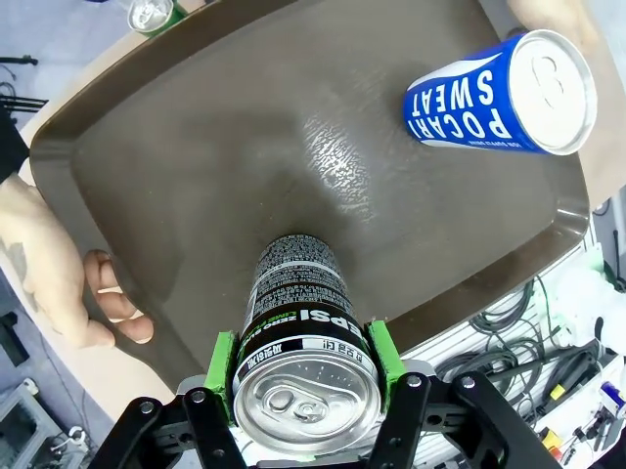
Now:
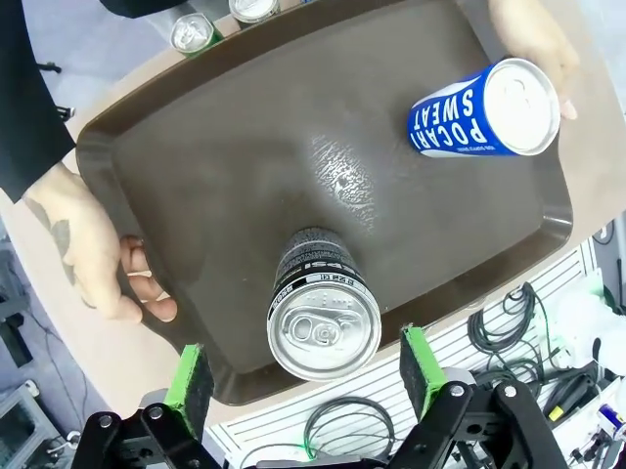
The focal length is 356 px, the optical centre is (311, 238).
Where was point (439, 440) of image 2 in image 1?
on the gripper
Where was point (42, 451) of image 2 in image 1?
[46, 449]
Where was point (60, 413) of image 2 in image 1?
[60, 410]
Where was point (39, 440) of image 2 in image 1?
[42, 438]
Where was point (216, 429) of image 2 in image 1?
hidden
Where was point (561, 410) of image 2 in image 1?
[563, 389]
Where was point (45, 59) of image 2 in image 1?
[21, 52]
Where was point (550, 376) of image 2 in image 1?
[550, 355]
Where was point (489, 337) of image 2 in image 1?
[488, 317]
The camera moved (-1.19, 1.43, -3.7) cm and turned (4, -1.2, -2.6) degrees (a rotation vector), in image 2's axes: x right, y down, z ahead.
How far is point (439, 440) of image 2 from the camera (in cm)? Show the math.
Match in image 1: it moves with the camera, so can't triangulate
Depth by eye: about 8.2 cm
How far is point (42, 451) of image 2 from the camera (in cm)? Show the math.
Match in image 1: (46, 449)
Lens distortion: too large to triangulate
Depth by eye: about 145.0 cm
